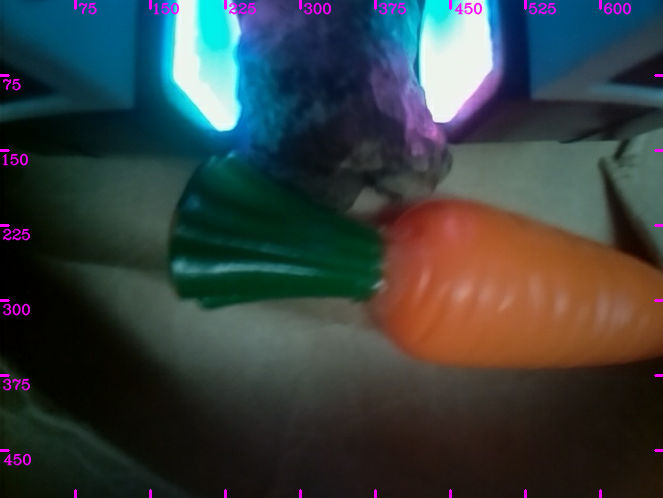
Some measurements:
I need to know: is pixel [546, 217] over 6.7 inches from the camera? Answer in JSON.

{"estimate": false}

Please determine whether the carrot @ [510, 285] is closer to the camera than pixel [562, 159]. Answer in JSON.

{"estimate": true}

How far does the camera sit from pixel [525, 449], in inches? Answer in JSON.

{"estimate_in": 2.3}

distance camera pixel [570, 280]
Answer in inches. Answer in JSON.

{"estimate_in": 1.9}

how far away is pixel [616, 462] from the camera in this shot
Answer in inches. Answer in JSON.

{"estimate_in": 2.3}

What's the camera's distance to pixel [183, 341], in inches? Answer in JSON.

{"estimate_in": 2.4}

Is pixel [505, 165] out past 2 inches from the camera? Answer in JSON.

{"estimate": true}

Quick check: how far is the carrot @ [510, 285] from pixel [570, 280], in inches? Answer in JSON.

{"estimate_in": 0.5}

